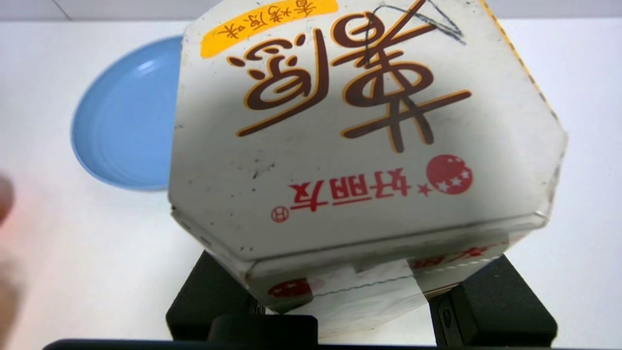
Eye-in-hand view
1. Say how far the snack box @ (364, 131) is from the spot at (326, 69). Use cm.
1.6 centimetres.
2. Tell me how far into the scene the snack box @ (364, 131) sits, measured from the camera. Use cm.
5.5 centimetres.
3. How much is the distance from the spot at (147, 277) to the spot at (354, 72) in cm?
27.4 centimetres.
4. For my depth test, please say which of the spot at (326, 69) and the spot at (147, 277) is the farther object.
The spot at (147, 277).
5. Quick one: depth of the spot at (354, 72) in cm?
6.1 centimetres.
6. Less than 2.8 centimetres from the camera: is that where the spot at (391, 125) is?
No.
